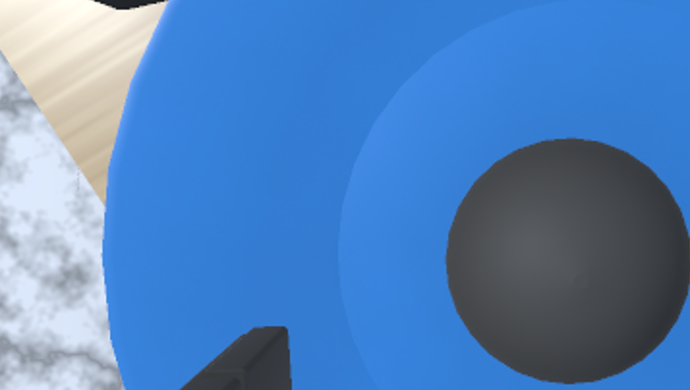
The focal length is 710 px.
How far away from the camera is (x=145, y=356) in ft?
0.628

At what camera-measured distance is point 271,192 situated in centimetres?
19.6

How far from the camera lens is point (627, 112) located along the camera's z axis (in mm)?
180

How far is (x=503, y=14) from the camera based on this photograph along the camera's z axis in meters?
0.185

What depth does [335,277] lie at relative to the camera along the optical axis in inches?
7.85

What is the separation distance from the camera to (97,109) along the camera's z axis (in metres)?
0.215
